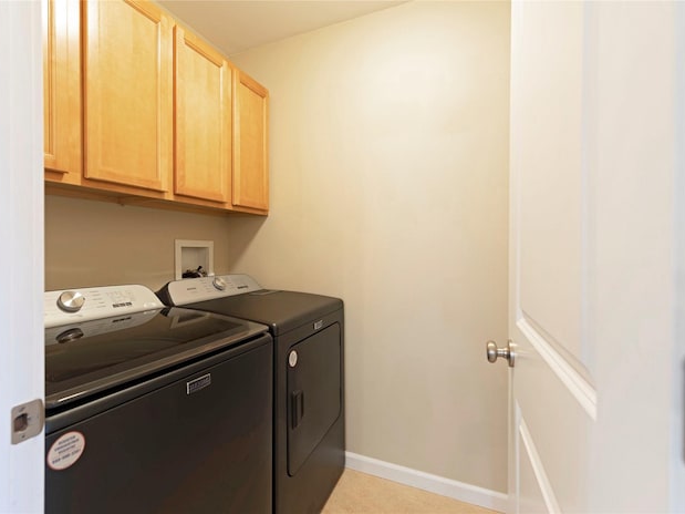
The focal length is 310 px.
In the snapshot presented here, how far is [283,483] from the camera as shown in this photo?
3.94 feet

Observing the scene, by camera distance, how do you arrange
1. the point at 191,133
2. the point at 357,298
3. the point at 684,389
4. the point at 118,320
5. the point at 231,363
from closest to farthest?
the point at 684,389, the point at 231,363, the point at 118,320, the point at 191,133, the point at 357,298

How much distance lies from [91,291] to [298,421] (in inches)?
40.3

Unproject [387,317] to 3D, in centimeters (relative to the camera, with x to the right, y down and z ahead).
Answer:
(26, 34, 175)

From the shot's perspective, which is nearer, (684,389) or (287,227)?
(684,389)

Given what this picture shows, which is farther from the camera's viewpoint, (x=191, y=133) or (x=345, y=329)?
(x=345, y=329)

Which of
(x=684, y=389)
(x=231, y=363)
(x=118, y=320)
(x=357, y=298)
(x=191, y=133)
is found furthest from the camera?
(x=357, y=298)

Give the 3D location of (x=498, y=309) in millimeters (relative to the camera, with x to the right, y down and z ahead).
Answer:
(766, 259, 1530)

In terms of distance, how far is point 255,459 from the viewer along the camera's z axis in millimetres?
1048

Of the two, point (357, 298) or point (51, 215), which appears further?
point (357, 298)

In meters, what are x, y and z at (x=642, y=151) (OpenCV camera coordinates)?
(0.26, -0.09, 0.27)

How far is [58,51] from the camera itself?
96 centimetres

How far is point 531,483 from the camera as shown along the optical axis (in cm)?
67

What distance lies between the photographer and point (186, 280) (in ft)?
5.45

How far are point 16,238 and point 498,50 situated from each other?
190 cm

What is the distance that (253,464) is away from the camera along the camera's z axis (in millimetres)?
1043

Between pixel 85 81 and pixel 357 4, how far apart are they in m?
1.39

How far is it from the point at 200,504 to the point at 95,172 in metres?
1.11

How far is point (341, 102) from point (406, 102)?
0.39 m

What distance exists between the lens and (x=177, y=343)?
903 millimetres

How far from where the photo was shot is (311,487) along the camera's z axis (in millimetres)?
1423

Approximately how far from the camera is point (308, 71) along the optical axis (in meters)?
1.90

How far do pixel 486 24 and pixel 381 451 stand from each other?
7.58ft
